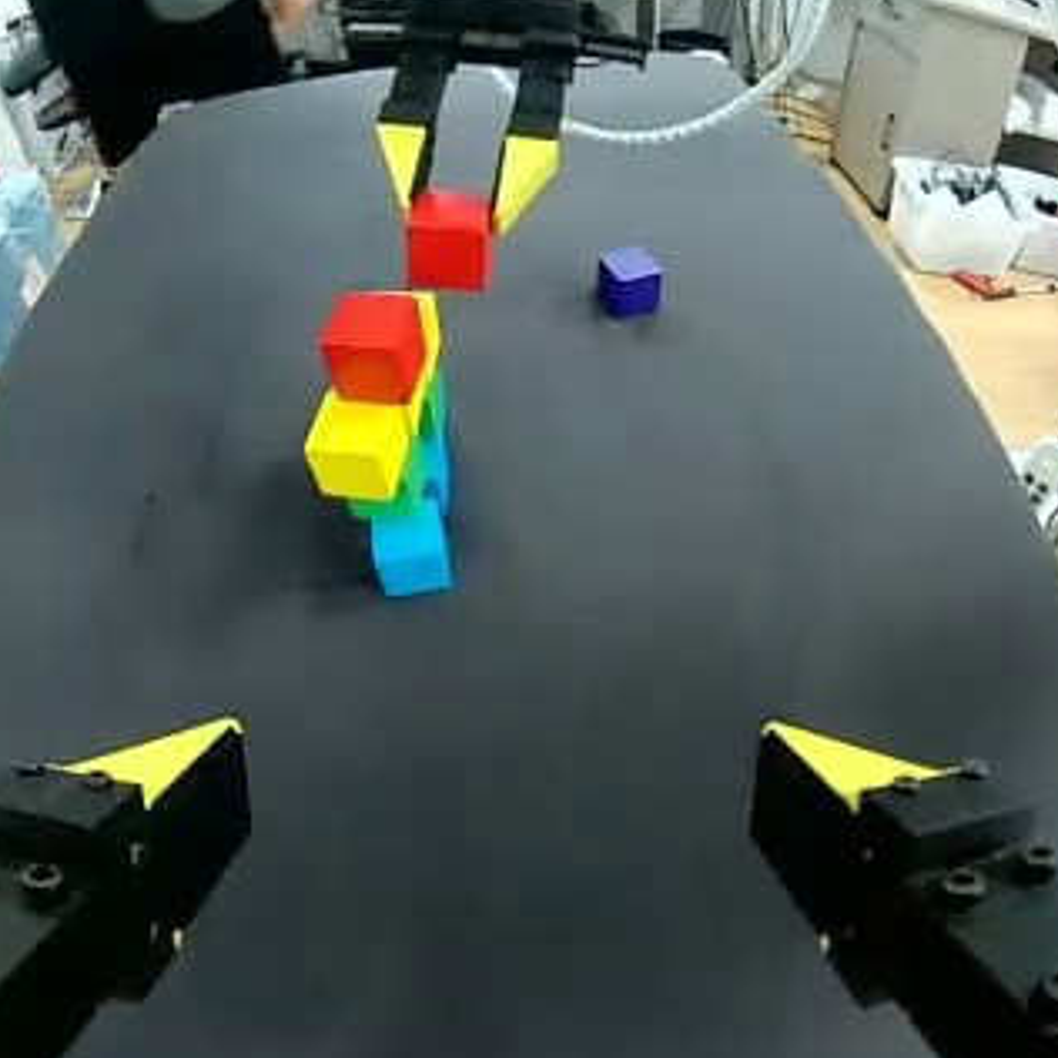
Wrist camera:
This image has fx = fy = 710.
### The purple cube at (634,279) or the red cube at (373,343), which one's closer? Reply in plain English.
The red cube is closest.

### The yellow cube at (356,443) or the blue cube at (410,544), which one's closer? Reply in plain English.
The yellow cube is closest.

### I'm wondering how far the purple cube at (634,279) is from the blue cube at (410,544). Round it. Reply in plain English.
My estimate is 22 centimetres.

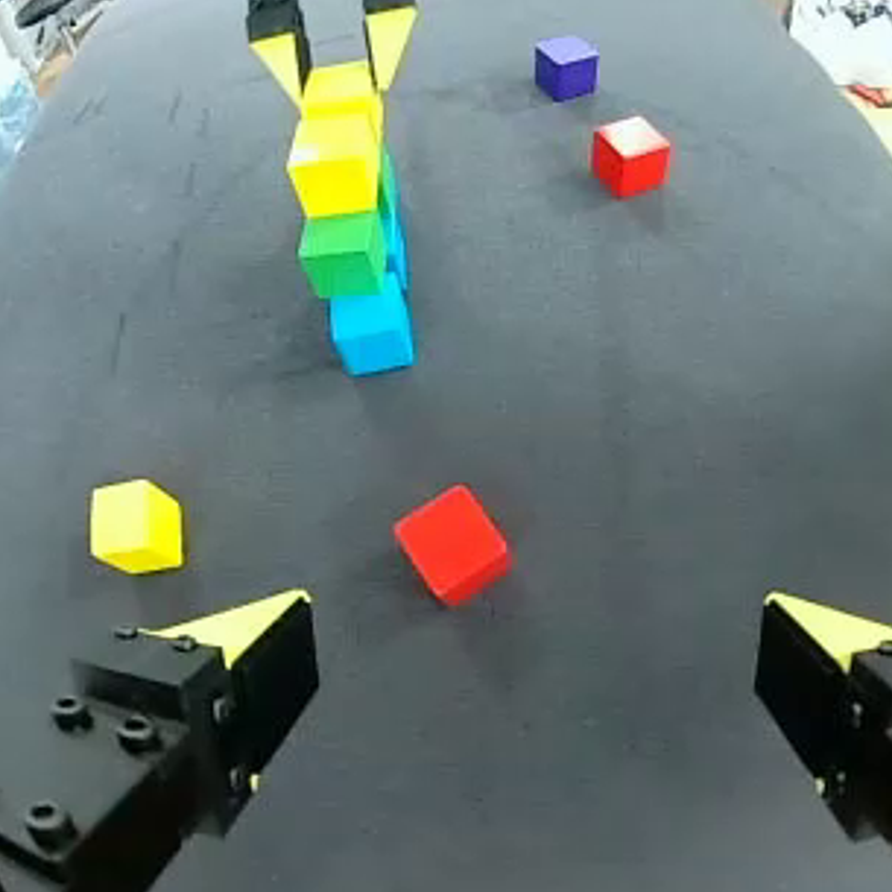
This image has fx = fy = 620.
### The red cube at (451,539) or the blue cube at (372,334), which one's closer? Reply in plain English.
The red cube is closest.

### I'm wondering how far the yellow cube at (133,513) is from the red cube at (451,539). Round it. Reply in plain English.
My estimate is 13 centimetres.

